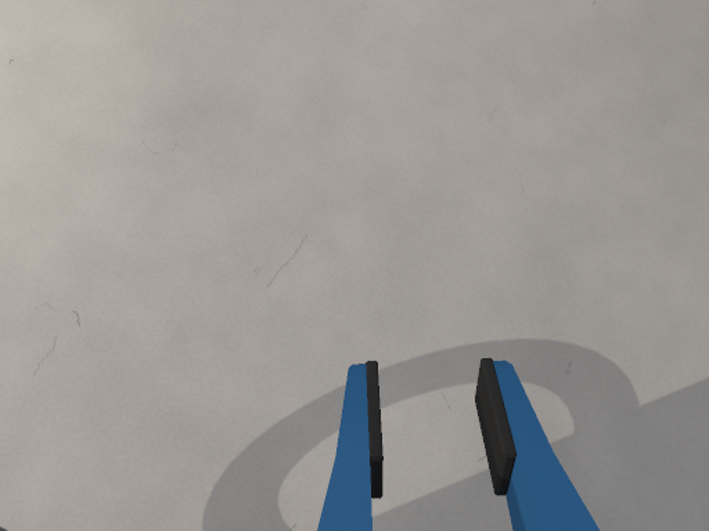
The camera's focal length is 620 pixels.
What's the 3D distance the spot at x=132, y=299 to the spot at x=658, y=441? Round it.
16 centimetres
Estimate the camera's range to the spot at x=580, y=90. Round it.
22 centimetres
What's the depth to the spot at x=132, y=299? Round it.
17 centimetres
